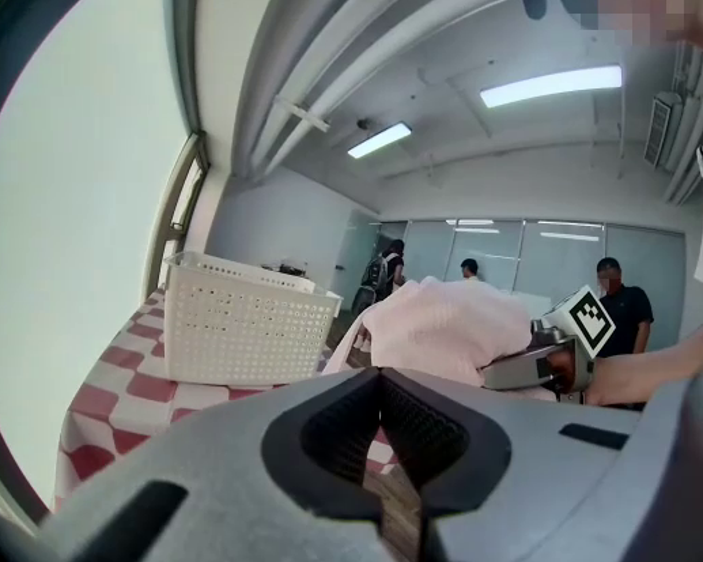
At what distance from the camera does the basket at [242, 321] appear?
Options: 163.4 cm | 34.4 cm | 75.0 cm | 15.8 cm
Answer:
34.4 cm
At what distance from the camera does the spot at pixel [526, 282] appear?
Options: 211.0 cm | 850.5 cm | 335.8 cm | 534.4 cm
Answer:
211.0 cm
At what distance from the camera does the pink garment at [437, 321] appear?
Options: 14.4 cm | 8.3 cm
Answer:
14.4 cm
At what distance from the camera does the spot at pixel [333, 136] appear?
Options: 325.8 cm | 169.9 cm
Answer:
325.8 cm
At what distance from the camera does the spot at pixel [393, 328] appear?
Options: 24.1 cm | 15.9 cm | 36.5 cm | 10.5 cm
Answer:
15.9 cm
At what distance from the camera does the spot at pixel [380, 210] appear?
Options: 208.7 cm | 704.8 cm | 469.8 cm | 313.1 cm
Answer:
469.8 cm
